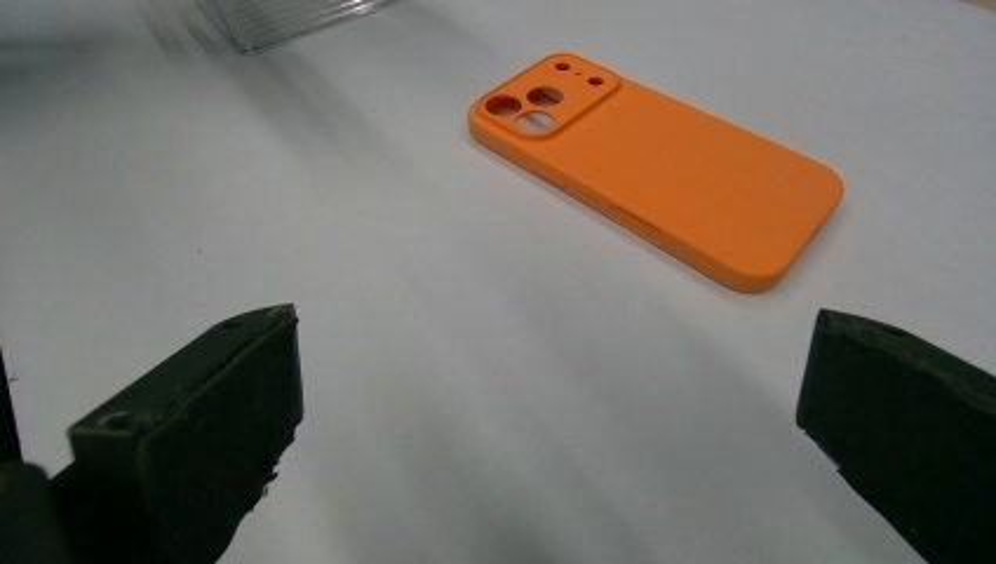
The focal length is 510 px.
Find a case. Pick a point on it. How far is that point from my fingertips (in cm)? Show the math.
Where the fingertips would meet: at (538, 311), depth: about 11.2 cm
Case: at (668, 165), depth: about 20.8 cm
Forward = object depth - fingertip depth = 20.8 - 11.2 = 9.6 cm
Right of the fingertips: about 6.0 cm
Down from the fingertips: about -5.4 cm
Straight-line distance = sqrt(forward^2 + right^2 + down^2) = sqrt(9.6^2 + 6.0^2 + (-5.4)^2) = 12.5 cm
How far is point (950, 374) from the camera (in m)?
0.065
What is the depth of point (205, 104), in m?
0.272
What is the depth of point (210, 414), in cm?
6.1
